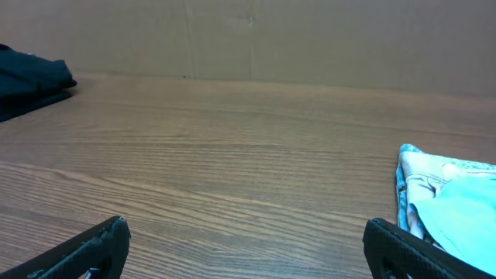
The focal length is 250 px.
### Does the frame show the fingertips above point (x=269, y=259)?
Yes.

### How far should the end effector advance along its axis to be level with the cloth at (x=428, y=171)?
7.3 in.

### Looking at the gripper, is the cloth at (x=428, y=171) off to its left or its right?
Right.

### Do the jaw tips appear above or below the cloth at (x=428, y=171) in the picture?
Below.

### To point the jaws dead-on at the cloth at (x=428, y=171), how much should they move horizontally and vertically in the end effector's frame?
Right by 8.6 in / down by 3.5 in.

